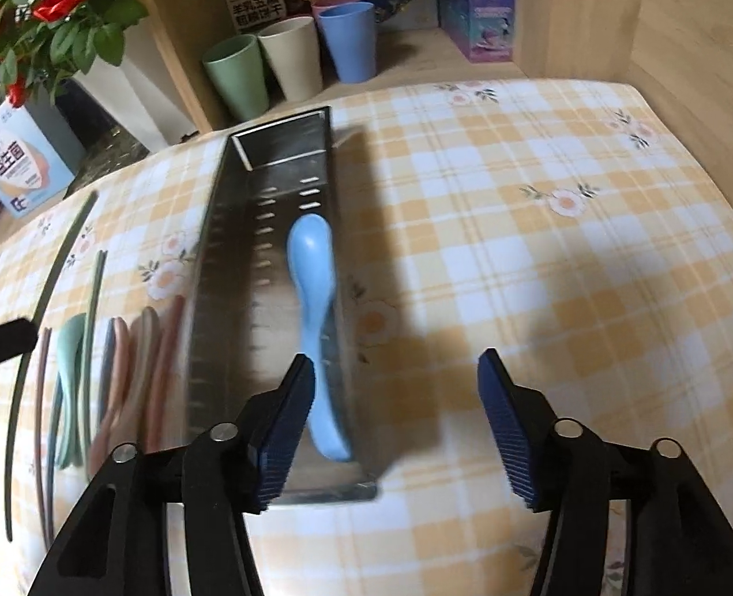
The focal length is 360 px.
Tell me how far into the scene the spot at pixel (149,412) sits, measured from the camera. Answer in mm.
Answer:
The camera is 197 mm from the spot at pixel (149,412).
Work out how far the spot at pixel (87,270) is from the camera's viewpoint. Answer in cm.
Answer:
Looks like 28.9 cm.
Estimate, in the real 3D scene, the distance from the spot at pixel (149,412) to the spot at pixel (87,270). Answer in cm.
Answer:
Roughly 20.1 cm.
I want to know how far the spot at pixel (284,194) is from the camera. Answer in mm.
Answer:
The camera is 278 mm from the spot at pixel (284,194).
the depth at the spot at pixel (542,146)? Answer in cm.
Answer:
Looks like 26.2 cm.
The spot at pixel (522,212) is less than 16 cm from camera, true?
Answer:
no
